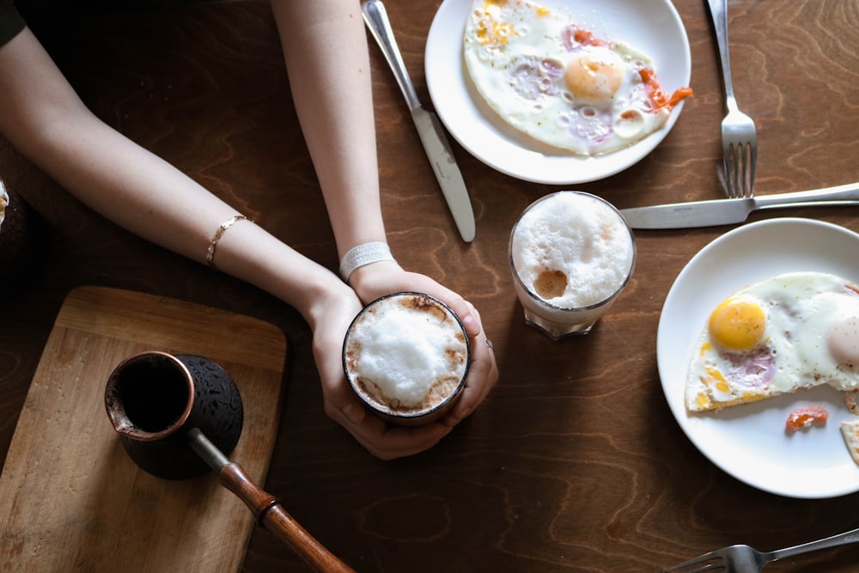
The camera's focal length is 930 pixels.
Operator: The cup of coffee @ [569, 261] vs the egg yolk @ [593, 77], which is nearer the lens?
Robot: cup of coffee
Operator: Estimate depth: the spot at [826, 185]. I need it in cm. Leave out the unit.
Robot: 75.9
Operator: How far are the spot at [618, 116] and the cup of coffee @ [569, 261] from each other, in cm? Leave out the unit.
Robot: 18.0
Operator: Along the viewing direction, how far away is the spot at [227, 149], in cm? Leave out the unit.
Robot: 78.3
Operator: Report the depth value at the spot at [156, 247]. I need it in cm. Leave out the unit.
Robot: 76.7
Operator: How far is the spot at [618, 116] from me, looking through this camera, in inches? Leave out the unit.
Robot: 30.2
